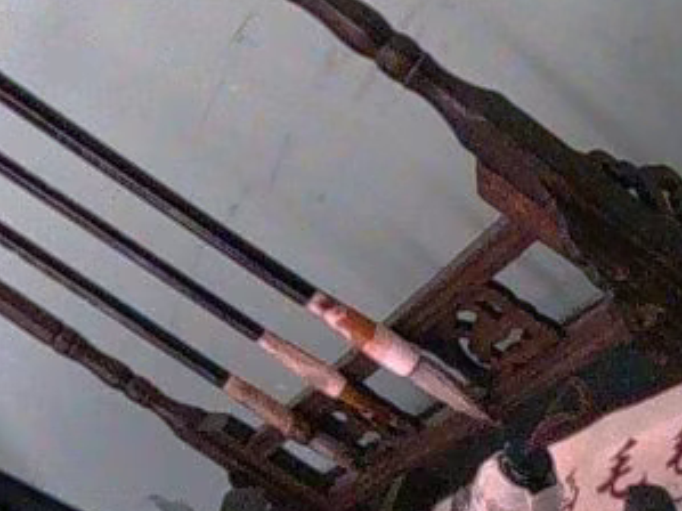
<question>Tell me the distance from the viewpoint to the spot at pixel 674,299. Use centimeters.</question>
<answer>around 25.6 centimeters</answer>
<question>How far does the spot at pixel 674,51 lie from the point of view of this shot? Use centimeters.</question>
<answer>around 33.8 centimeters</answer>
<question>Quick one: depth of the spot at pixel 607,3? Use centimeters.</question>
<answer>around 33.5 centimeters</answer>
